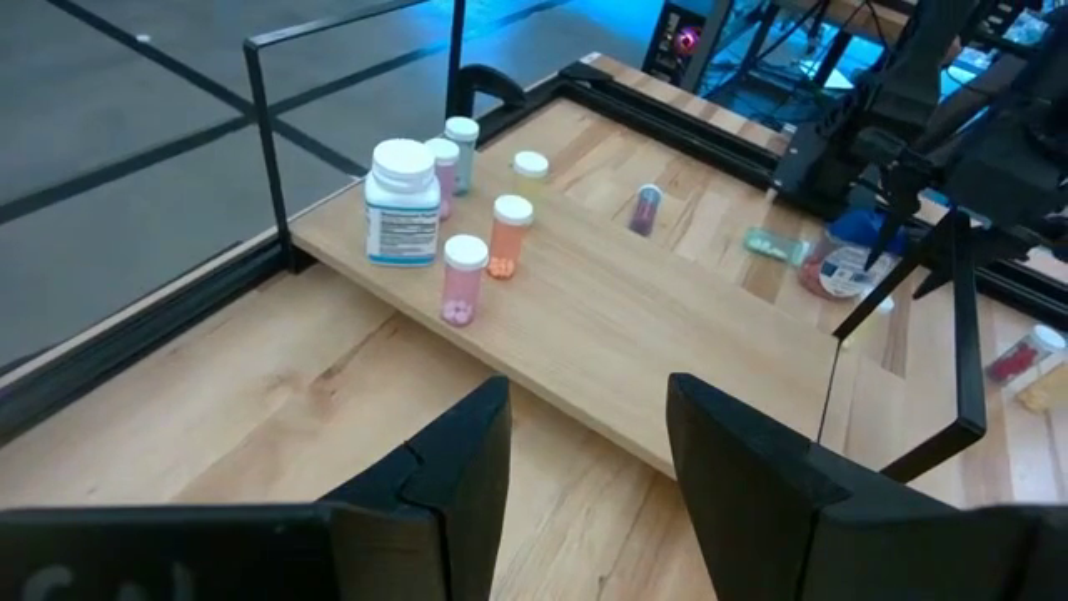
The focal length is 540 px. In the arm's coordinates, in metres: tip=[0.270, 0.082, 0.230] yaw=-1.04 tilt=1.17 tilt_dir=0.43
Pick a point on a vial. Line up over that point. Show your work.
Vial: pixel (464, 247)
Going straight down, the gripper lands: below the picture
Gap right in the picture ≈ -0.030 m
Gap up in the picture ≈ 0.197 m
Picture right, in the arm's axes = (cos(yaw), sin(yaw)) = (cos(-1.04), sin(-1.04)) = (0.506, -0.862)
Picture up, in the arm's axes = (-sin(yaw), cos(yaw)) = (0.862, 0.506)
Move = gap right · picture right + gap up · picture up = -0.030 · (0.506, -0.862) + 0.197 · (0.862, 0.506) = (0.155, 0.126) m
Target = tip + move = (0.270, 0.082) + (0.155, 0.126) = (0.425, 0.208) m
Distance to move = √(0.155² + 0.126²) = 0.200 m
Lined up already (within 0.02 m)? 0.200 ≥ 0.02, so no
